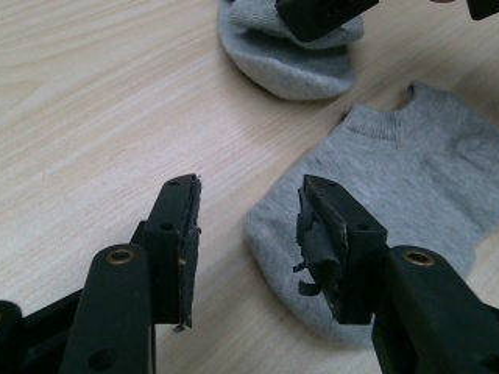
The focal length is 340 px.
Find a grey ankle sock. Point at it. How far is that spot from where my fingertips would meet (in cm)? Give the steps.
Where the fingertips would meet: at (250, 209), depth ≈ 11.4 cm
Grey ankle sock: at (303, 70), depth ≈ 16.8 cm
Forward = object depth - fingertip depth = 16.8 - 11.4 = 5.4 cm
Right of the fingertips ≈ 3.1 cm
Down from the fingertips ≈ -6.5 cm
Straight-line distance = √(forward² + right² + down²) = √(5.4² + 3.1² + (-6.5)²) = 9.0 cm
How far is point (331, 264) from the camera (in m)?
0.077
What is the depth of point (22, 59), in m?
0.172
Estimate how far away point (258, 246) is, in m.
0.129
